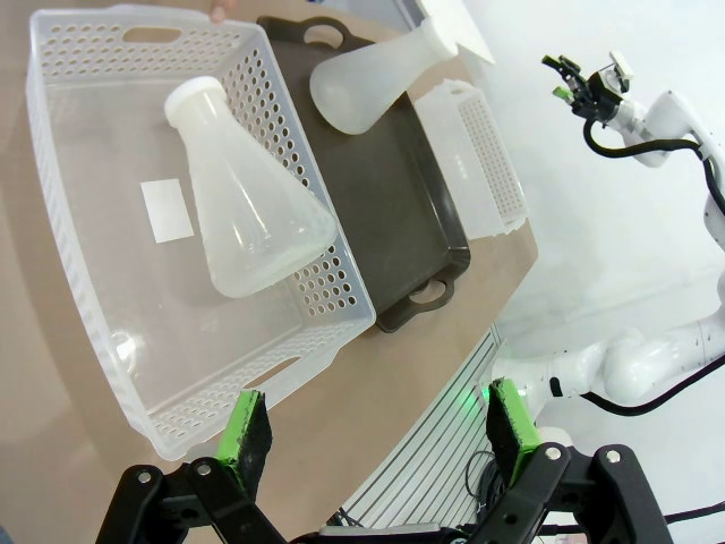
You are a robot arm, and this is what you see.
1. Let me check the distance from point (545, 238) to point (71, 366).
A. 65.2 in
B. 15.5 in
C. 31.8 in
A
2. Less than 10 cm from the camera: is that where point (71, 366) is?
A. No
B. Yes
A
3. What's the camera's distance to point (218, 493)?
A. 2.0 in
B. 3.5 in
B
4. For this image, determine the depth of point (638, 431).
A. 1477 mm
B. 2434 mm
A
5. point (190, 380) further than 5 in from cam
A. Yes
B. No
A
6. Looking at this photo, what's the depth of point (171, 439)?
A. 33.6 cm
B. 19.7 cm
B
